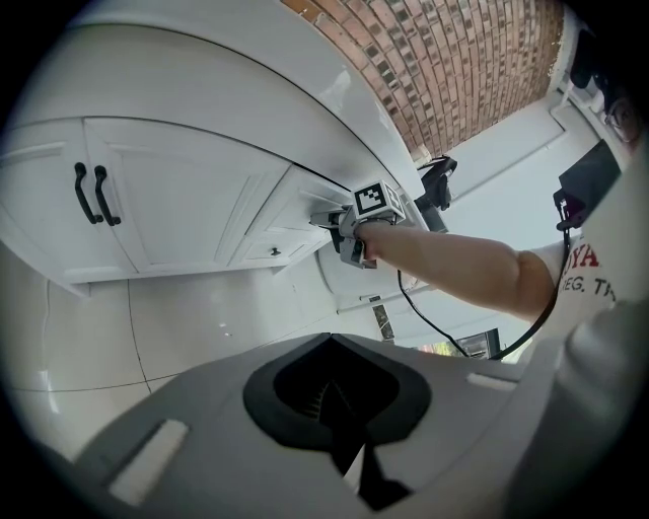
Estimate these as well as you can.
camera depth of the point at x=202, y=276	559 mm
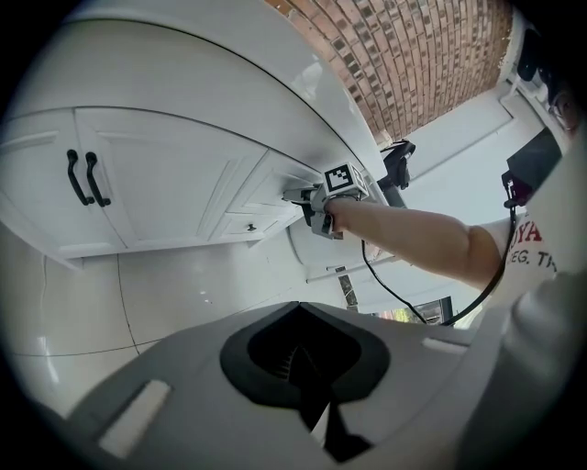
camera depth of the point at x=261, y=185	330 mm
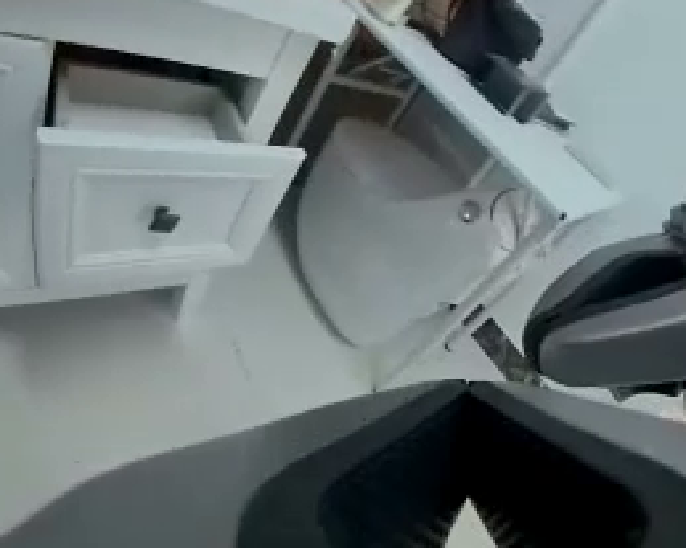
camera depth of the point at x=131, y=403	862 mm
